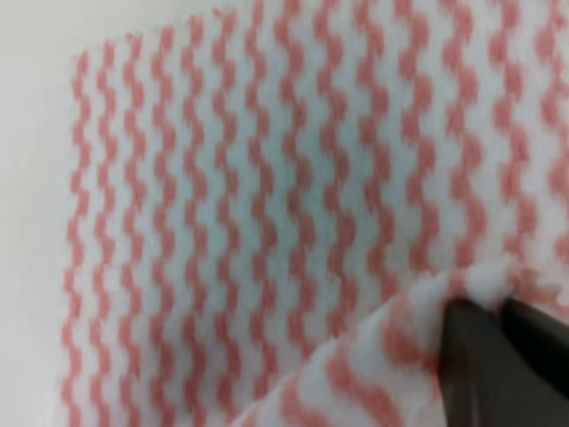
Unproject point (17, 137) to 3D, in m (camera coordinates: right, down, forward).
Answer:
(-0.108, -0.039, 0.229)

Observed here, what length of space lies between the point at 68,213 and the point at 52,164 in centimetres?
2.3

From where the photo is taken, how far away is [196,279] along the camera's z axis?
0.560 ft

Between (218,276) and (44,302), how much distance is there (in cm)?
8.4

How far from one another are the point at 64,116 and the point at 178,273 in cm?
8.8

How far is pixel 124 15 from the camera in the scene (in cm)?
21.9

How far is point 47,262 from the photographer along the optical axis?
8.34 inches

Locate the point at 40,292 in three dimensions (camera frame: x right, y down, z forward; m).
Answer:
(-0.091, 0.024, 0.212)

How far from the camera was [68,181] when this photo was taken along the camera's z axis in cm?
21.2

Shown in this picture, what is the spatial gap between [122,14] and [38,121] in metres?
0.055

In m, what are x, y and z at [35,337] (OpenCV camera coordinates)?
(-0.093, 0.041, 0.211)

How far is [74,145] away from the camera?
0.212 meters

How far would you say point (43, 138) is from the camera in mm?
221

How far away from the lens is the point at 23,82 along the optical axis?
0.234 meters

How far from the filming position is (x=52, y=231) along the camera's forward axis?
0.697ft

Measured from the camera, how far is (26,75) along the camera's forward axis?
0.768 feet

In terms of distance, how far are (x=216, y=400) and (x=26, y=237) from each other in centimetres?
11.0

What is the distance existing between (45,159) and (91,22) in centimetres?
6.0
